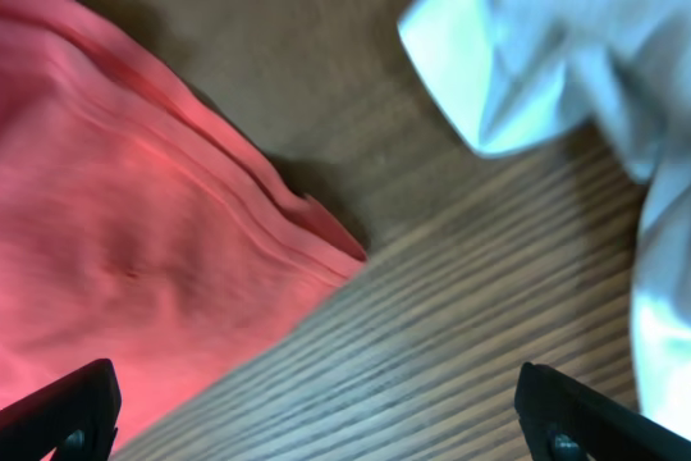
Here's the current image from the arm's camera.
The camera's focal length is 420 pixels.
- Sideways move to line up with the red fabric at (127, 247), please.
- left by 0.082 meters
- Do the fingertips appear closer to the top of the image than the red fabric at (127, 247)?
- no
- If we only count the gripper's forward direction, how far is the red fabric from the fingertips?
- 0.079 meters
